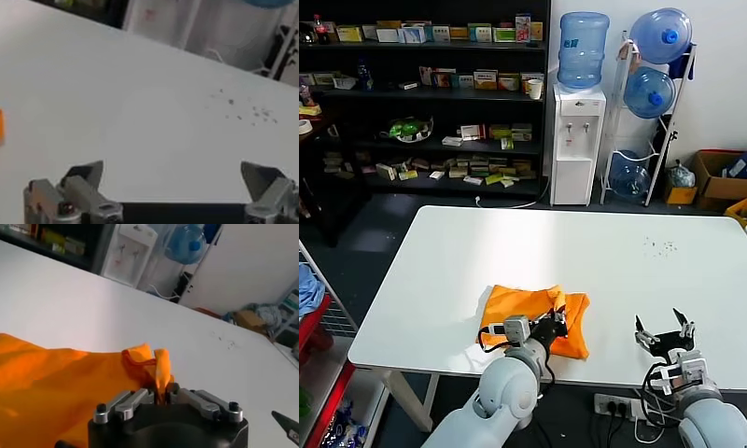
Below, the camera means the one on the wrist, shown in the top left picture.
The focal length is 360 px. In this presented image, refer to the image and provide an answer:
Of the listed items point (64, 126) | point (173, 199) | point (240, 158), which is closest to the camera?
point (173, 199)

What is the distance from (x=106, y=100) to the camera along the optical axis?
0.451 m

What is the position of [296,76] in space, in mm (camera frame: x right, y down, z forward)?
(842, -206, 2038)

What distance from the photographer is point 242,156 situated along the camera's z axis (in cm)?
43.2

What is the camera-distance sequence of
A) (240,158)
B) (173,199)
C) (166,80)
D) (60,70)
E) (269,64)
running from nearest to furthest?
(173,199), (240,158), (60,70), (166,80), (269,64)

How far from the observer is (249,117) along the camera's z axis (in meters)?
0.520

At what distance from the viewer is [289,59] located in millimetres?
1866

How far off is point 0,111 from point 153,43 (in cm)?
36.6

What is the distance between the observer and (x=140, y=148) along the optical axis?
1.277 ft

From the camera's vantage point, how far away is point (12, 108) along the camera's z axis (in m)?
0.385

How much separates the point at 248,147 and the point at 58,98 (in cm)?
23.9

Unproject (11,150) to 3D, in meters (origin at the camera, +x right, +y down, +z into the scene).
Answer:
(-0.126, 0.035, 0.333)

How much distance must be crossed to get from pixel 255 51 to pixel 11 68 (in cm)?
171.4

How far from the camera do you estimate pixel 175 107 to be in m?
0.484

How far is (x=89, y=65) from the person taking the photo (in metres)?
0.516

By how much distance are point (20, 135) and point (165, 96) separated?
0.706ft

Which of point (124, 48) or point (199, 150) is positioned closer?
point (199, 150)

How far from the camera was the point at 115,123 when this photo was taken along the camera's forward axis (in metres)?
0.415

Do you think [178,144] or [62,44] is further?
[62,44]

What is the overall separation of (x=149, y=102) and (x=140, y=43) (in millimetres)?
198

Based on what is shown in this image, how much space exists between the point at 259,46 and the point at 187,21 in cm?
57.3

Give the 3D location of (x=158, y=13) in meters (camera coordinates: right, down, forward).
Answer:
(0.042, -0.442, 1.587)
